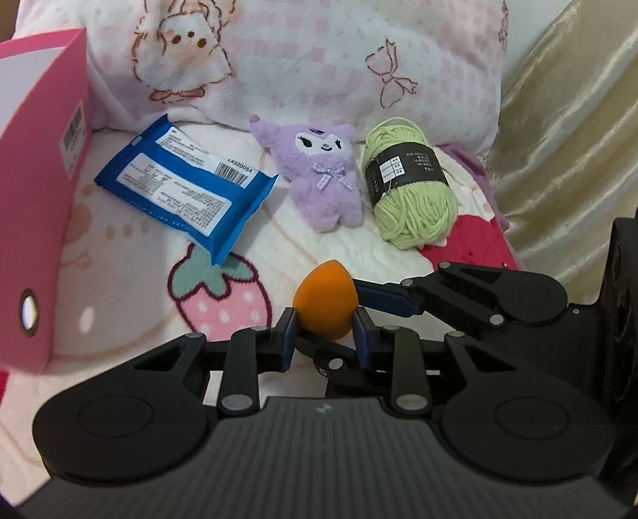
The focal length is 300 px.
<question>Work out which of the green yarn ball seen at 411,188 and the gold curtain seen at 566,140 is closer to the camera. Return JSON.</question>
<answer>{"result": "green yarn ball"}</answer>
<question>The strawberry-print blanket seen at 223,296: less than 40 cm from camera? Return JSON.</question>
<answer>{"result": true}</answer>
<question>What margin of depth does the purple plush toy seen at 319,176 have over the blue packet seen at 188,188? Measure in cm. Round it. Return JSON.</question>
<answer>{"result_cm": 4}</answer>
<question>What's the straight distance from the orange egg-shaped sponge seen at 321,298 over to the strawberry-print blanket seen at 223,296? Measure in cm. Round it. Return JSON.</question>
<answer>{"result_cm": 7}</answer>
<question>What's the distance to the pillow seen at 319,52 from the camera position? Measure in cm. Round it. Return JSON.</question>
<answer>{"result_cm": 24}</answer>
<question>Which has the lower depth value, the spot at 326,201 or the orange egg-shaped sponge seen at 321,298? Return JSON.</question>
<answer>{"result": "orange egg-shaped sponge seen at 321,298"}</answer>
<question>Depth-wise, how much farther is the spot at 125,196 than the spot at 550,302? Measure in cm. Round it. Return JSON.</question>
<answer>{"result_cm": 6}</answer>
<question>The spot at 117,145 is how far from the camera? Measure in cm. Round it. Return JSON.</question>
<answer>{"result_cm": 20}</answer>
